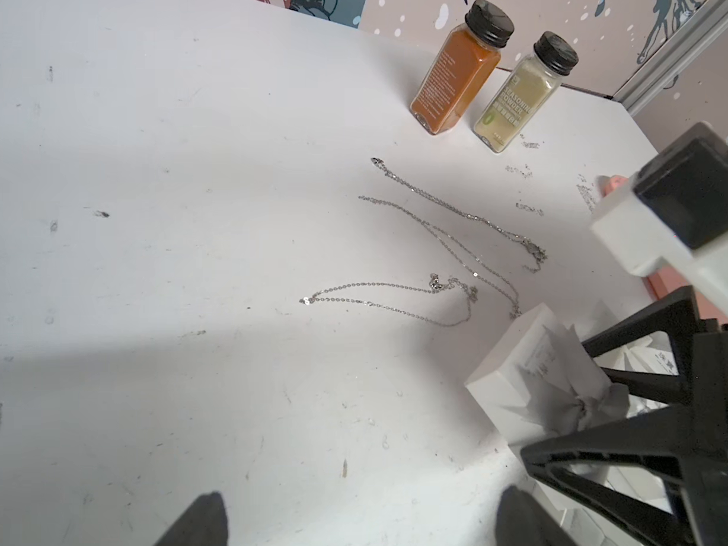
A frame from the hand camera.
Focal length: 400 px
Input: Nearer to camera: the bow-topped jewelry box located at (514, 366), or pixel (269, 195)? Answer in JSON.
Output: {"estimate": "bow-topped jewelry box located at (514, 366)"}
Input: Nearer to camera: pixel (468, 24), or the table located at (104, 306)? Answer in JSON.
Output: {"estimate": "table located at (104, 306)"}
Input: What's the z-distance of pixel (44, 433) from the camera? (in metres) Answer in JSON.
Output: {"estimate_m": 0.170}
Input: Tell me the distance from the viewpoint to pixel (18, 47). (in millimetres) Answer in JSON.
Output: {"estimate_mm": 264}
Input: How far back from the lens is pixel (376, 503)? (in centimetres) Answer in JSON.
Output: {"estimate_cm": 21.2}
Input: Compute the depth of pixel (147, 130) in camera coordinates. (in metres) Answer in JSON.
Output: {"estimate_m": 0.274}
